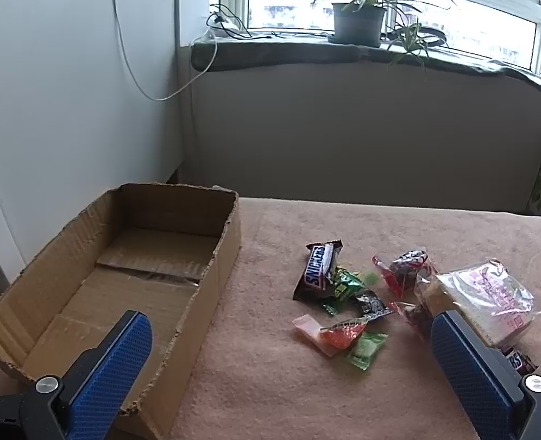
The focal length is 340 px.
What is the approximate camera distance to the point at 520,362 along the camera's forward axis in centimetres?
21.0

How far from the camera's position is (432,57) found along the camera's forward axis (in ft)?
2.301

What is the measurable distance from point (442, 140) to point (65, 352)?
929 mm

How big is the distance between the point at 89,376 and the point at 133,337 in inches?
0.96

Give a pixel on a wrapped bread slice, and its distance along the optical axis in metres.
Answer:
[488, 297], 0.237 metres

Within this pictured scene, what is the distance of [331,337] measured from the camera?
25.9 cm

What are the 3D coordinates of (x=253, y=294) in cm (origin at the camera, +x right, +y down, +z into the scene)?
(-1.7, 7.3, 32.2)

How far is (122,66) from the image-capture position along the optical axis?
1.711 feet

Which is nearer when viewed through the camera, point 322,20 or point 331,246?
point 331,246

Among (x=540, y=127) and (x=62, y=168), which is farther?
(x=540, y=127)

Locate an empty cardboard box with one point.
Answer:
(211,289)

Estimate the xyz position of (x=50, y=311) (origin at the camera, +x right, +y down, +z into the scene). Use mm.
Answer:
(-218, 90, 269)

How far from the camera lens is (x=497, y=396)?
0.058 meters

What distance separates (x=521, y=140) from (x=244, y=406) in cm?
102.4

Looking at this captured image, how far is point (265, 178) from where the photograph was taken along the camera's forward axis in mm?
922

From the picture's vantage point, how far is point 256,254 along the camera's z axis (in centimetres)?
37.2

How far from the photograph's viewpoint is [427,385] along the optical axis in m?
0.225

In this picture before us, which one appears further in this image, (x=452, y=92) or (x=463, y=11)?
(x=463, y=11)

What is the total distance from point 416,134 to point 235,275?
0.692 metres
